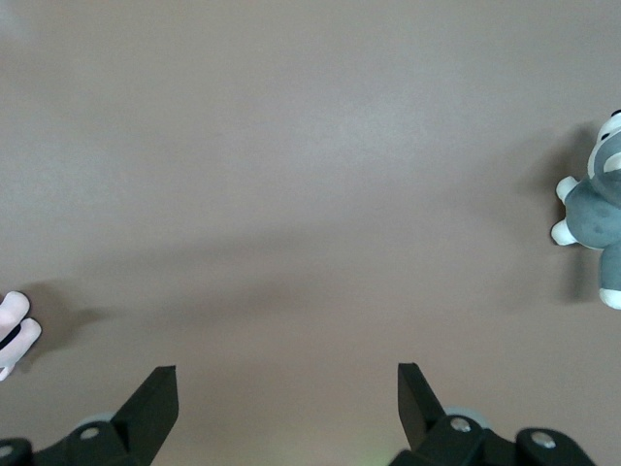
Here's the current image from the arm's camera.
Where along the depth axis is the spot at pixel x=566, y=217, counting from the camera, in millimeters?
Roughly 593 mm
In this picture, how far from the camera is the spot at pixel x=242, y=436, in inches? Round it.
Roughly 27 in
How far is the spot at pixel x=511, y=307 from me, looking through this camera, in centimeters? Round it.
Roughly 64 cm
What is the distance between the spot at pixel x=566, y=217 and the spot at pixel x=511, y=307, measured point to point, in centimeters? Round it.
Roughly 17 cm
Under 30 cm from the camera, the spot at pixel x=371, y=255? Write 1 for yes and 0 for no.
0
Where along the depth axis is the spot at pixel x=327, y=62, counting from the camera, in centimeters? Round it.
Roughly 58 cm
